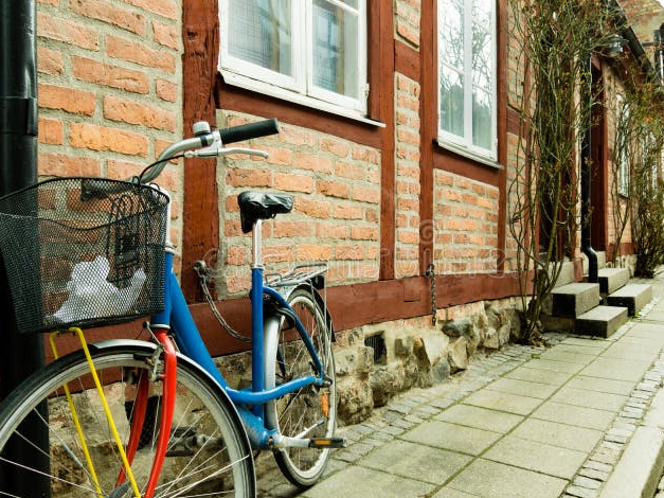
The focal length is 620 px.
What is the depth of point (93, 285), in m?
1.37
